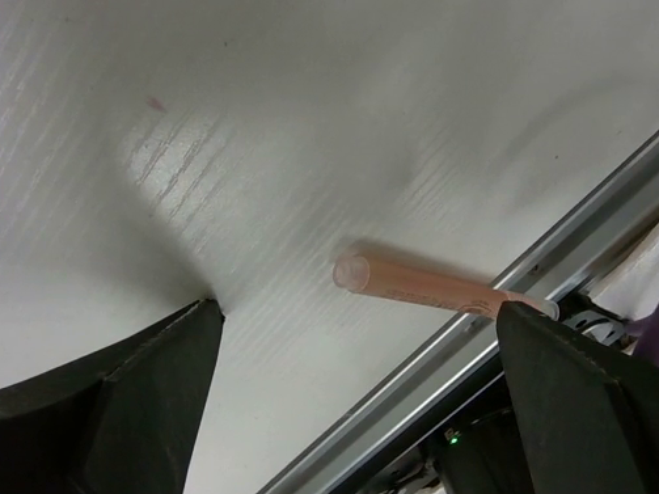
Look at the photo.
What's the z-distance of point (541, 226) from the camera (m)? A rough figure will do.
Depth: 0.18 meters.
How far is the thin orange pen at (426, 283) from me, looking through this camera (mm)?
That's 172 millimeters.
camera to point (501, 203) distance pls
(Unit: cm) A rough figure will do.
16 centimeters from the camera.
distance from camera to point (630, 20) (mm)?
Close to 126 millimeters.
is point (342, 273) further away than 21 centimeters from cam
no
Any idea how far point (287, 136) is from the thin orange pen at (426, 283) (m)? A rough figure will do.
Estimated: 0.08 meters.
